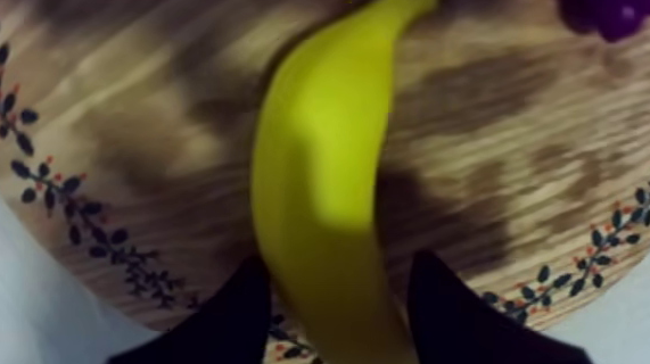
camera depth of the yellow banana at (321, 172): 12 centimetres
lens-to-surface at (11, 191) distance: 14 centimetres
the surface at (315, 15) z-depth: 13 centimetres
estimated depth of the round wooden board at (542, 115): 14 centimetres
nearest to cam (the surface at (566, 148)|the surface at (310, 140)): The surface at (310, 140)
